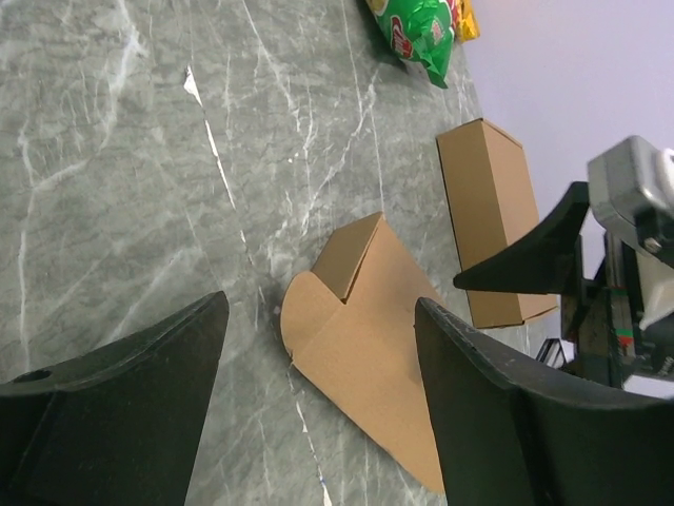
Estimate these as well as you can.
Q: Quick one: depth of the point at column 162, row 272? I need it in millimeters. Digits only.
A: 233
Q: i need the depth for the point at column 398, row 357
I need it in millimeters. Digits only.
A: 295
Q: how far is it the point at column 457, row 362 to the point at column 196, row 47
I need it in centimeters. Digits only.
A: 28.1
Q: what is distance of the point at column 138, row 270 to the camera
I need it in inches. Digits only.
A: 8.8
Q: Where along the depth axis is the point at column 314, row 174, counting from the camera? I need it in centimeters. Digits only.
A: 34.9
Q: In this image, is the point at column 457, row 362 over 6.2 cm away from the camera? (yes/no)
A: Yes
